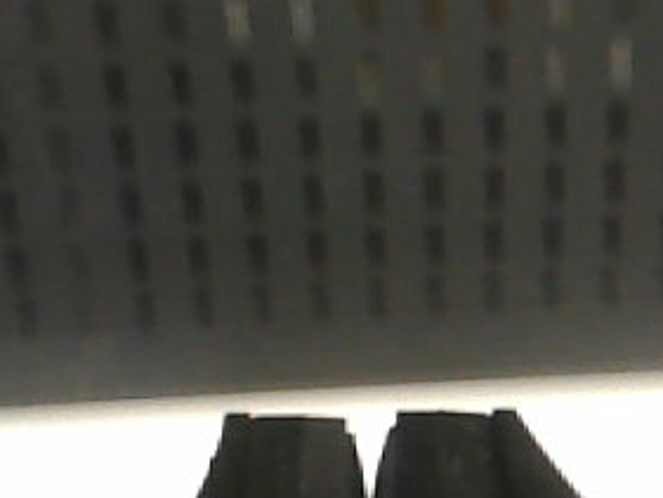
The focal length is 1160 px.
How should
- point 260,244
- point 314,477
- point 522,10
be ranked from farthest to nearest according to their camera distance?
point 260,244
point 522,10
point 314,477

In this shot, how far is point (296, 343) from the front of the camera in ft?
1.090

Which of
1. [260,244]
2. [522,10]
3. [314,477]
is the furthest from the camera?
[260,244]

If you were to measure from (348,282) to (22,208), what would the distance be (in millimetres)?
89

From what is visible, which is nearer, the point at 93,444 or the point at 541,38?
the point at 541,38

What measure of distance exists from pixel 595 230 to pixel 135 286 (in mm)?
126

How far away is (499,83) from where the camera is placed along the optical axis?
0.978ft

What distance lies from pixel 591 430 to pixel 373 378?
0.205ft

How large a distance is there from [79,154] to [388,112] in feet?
0.265

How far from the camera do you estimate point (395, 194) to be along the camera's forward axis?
0.312m

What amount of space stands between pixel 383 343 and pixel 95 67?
0.360 ft

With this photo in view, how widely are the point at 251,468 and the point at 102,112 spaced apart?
215 millimetres

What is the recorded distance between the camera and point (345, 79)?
0.976 ft

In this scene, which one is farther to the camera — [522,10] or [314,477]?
[522,10]

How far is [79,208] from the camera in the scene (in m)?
0.313

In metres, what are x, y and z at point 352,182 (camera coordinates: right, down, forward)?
(0.006, -0.017, 0.310)

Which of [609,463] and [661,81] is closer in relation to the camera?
[661,81]

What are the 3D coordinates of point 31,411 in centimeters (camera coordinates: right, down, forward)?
(-8.5, 4.6, 34.1)

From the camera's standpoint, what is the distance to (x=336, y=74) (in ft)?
0.975

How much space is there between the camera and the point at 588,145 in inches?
12.04

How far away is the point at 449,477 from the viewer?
9.6 centimetres

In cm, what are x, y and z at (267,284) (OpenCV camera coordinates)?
(-1.7, 1.0, 32.4)

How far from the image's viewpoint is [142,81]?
29.7 centimetres
